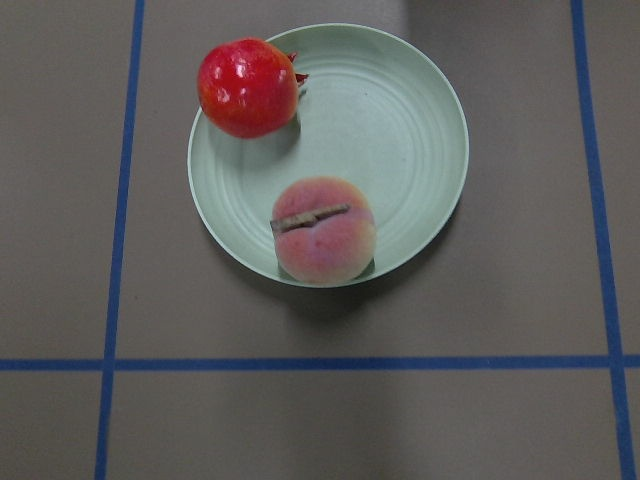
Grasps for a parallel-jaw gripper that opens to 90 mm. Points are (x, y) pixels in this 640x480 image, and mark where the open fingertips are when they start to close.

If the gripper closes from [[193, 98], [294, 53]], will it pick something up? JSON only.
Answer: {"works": true}

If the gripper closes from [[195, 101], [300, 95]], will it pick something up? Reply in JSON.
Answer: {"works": true}

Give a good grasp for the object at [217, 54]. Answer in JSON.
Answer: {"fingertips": [[201, 120], [299, 65]]}

